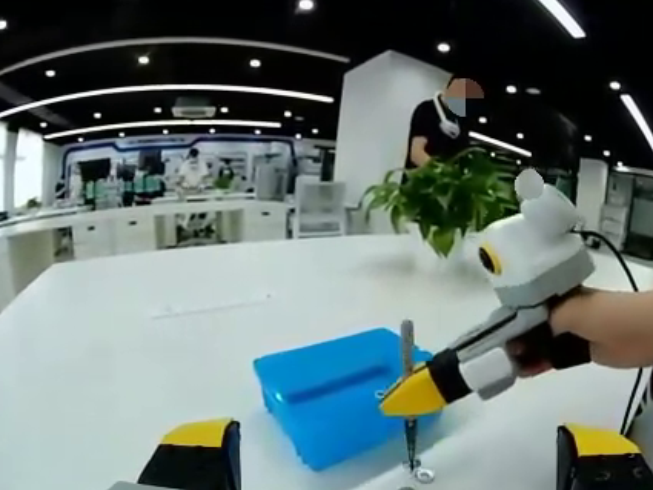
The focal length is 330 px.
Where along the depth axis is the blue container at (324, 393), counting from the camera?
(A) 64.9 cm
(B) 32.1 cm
B
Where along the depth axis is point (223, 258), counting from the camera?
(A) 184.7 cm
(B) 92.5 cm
B
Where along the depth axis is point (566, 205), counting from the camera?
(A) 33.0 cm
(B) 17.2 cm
B
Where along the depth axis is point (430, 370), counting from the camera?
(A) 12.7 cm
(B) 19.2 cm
B
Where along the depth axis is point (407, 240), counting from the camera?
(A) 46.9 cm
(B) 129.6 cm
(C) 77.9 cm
B
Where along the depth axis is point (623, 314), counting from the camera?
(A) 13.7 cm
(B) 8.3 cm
A
